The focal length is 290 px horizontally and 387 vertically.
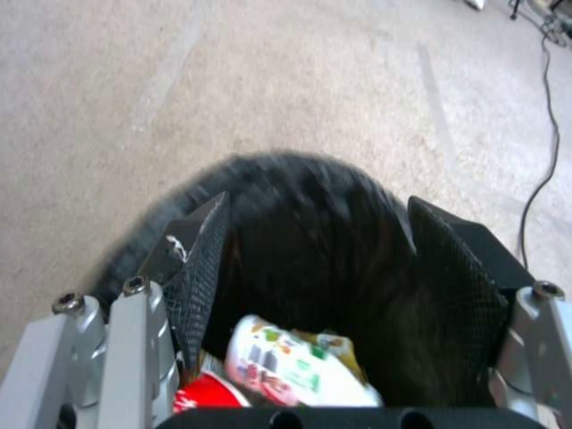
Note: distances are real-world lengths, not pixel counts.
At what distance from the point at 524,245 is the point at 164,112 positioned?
82.6 centimetres

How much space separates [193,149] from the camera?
55.0 centimetres

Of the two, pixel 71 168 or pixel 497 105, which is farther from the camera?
pixel 497 105

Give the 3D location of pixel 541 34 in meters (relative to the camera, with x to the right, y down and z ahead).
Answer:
(1.372, -0.724, 1.526)

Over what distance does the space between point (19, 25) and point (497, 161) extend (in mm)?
1177

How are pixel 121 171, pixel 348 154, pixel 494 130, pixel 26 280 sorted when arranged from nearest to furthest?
1. pixel 26 280
2. pixel 121 171
3. pixel 348 154
4. pixel 494 130

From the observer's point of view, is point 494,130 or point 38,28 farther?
point 494,130

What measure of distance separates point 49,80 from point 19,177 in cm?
18.3

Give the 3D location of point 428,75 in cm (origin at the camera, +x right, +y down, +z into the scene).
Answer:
(47.8, -35.1, 95.6)

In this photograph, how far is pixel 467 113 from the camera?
2.959 ft

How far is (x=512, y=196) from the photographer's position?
0.748 meters

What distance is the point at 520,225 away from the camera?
0.699m

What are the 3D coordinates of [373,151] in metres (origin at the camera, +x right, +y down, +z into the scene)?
(0.213, -0.116, 0.688)

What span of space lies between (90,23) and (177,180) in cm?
40.1

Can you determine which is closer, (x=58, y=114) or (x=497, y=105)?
(x=58, y=114)

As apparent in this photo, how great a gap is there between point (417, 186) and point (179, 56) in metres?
0.594

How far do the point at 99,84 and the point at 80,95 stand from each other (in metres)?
0.039

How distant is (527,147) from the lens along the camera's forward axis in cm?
89.8

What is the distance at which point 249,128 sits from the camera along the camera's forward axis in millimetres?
616

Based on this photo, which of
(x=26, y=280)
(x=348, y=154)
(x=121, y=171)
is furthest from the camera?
(x=348, y=154)

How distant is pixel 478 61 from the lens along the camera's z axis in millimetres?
1123

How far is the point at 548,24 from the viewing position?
1.620 m

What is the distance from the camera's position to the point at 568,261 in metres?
0.675
